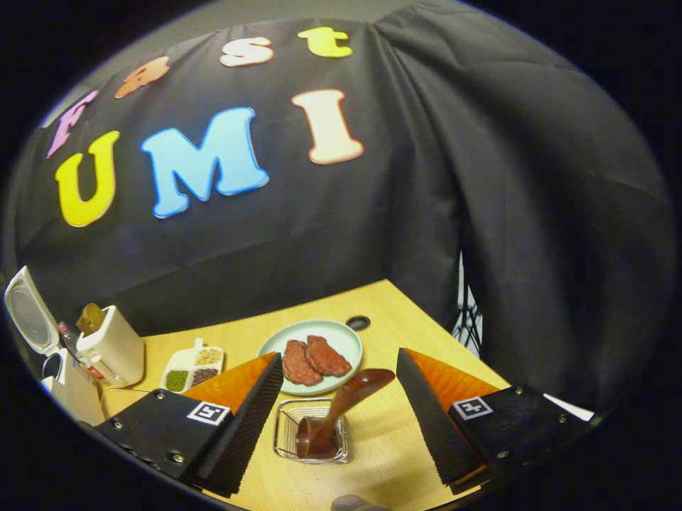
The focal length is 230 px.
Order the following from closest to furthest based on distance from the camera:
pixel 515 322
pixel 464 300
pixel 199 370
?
pixel 199 370, pixel 515 322, pixel 464 300

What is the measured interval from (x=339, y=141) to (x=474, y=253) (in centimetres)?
55.0

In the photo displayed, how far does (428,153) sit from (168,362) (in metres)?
0.990

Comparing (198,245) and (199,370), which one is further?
(198,245)

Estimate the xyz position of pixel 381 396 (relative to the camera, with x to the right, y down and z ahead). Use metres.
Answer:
(0.064, 0.248, 0.289)

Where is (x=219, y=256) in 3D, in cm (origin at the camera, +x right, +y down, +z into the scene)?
(-34.4, 0.2, 58.7)

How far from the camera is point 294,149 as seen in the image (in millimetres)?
579

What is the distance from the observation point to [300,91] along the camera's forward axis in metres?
0.527

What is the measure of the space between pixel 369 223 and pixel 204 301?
57.2cm

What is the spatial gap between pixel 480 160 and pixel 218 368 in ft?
2.821

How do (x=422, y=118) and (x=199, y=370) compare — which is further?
(x=422, y=118)

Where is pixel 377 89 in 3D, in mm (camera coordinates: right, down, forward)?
(126, -639, 573)

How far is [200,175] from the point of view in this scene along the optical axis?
0.511 m

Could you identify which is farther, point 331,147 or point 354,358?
point 331,147

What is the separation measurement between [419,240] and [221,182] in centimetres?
61.9

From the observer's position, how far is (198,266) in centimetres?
57.0

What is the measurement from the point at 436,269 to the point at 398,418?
0.551 m

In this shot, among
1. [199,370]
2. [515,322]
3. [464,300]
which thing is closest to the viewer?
[199,370]

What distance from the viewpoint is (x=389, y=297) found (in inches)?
22.09

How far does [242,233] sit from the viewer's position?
595 millimetres

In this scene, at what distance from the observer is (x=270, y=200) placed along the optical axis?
0.599 metres

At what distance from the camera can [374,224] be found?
26.83 inches

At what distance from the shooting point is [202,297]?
592mm
